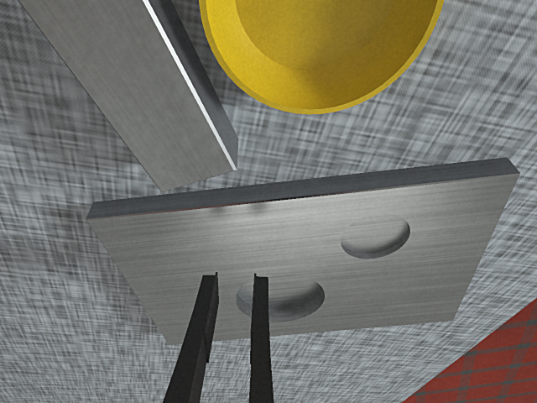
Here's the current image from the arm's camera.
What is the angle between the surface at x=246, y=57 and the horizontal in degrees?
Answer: 56 deg
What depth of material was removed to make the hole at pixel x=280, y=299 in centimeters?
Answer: 0.7 cm
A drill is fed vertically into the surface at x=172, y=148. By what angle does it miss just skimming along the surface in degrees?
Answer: 90 deg
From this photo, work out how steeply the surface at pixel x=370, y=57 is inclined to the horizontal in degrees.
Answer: 54 deg
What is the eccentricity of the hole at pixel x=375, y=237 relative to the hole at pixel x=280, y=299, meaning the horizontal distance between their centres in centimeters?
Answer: 6.0 cm
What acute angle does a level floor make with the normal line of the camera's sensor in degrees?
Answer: 46 deg
